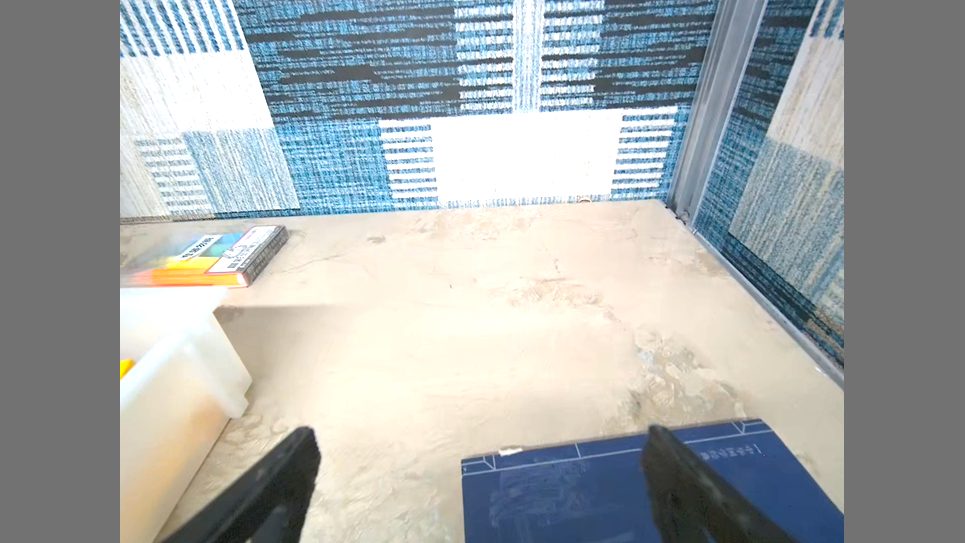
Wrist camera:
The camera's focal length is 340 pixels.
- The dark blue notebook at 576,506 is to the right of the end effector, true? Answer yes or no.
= Yes
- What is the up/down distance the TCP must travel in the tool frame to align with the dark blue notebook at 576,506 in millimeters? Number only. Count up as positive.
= -94
